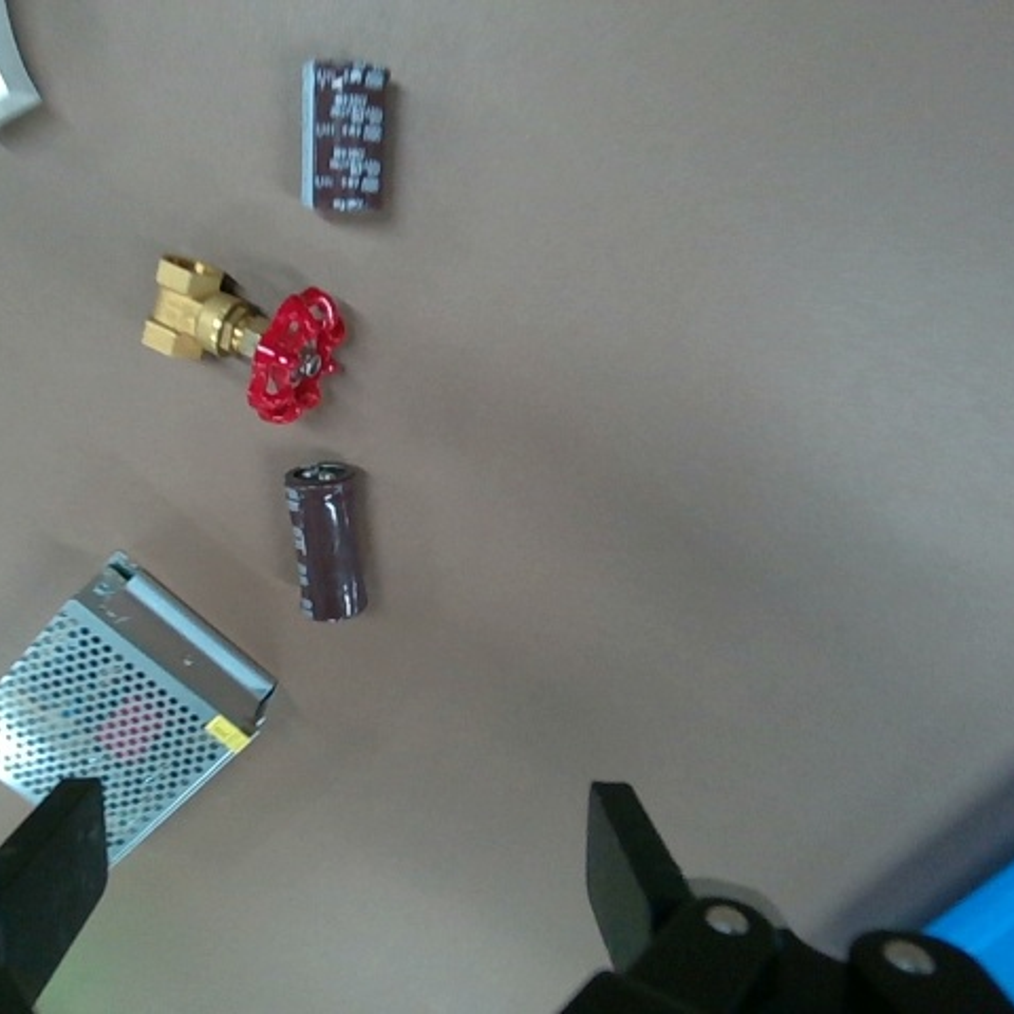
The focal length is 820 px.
- est. length of the brown electrolytic capacitor at (x=322, y=491): 2.6 inches
- the brown electrolytic capacitor at (x=322, y=491)_width: 1.0 inches
- range the brown electrolytic capacitor at (x=322, y=491) to the white curved bracket at (x=3, y=94): 7.1 inches
- the brown electrolytic capacitor at (x=322, y=491) depth value: 12.9 inches
